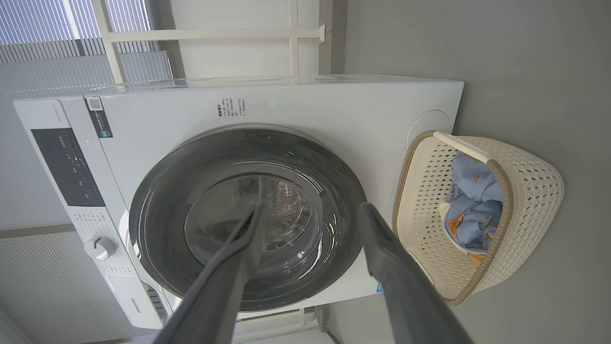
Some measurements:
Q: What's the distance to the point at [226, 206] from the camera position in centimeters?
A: about 49.7 cm
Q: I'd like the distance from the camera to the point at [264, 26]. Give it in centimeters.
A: about 112.6 cm
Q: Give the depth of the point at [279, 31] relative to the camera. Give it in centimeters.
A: about 111.4 cm
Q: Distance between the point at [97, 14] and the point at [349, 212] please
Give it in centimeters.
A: about 122.3 cm
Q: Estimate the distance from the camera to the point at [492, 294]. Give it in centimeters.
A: about 45.9 cm
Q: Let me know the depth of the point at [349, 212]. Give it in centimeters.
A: about 48.6 cm
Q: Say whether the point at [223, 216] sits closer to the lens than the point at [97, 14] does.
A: yep
